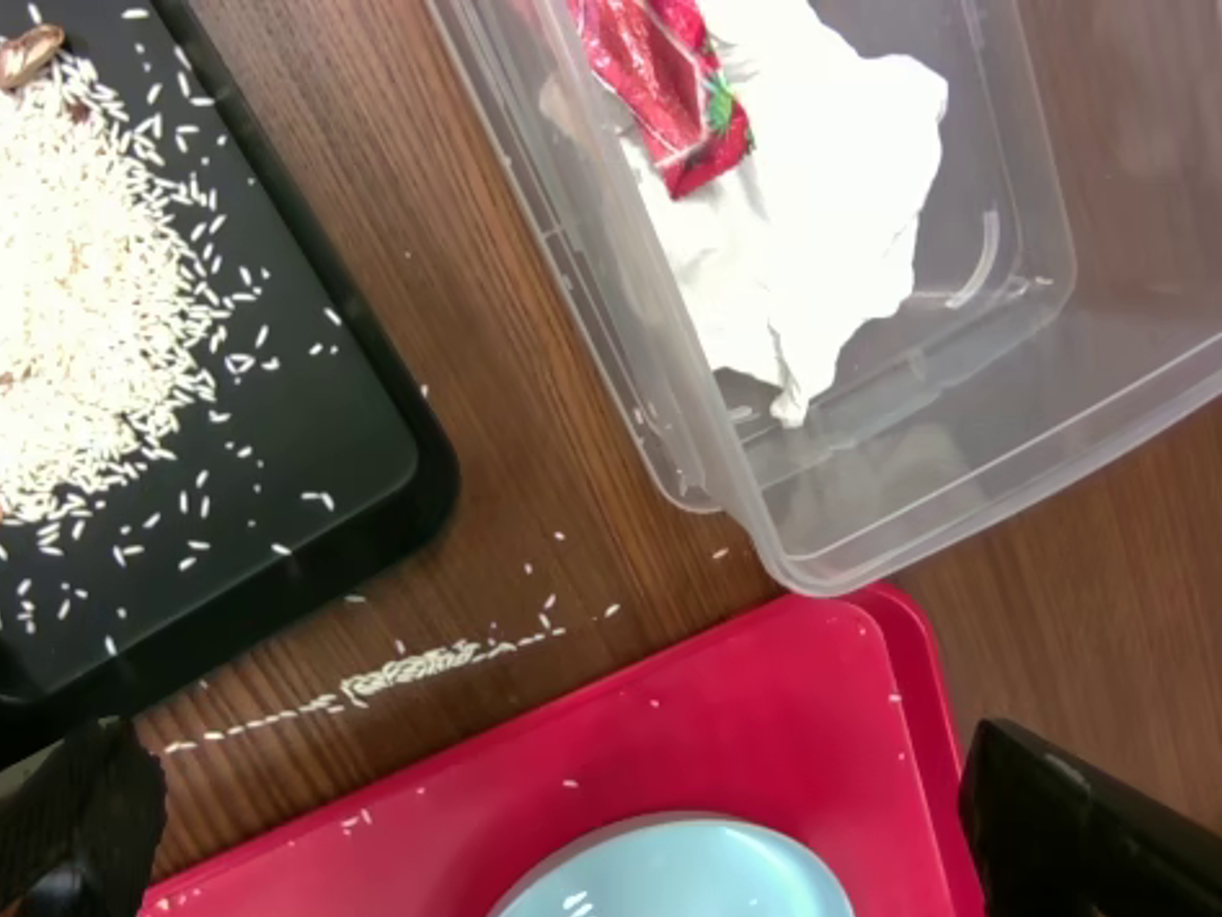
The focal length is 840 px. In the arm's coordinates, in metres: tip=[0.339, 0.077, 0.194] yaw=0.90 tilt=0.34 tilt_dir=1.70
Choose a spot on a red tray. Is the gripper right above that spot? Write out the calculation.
Red tray: at (776, 724)
Going straight down, the gripper lands at: (416, 442)
Error right in the picture ≈ 0.146 m
Error up in the picture ≈ -0.126 m
Picture right, in the arm's axes = (cos(yaw), sin(yaw)) = (cos(0.90), sin(0.90)) = (0.622, 0.783)
Picture up, in the arm's axes = (-sin(yaw), cos(yaw)) = (-0.783, 0.622)
Move = error right × picture right + error up × picture up = 0.146 × (0.622, 0.783) + (-0.126) × (-0.783, 0.622) = (0.189, 0.036) m
Target = tip + move = (0.339, 0.077) + (0.189, 0.036) = (0.528, 0.113) m
Length of the move = √(0.189² + 0.036²) = 0.192 m
Lined up (within 0.02 m)? 0.192 ≥ 0.02, so no
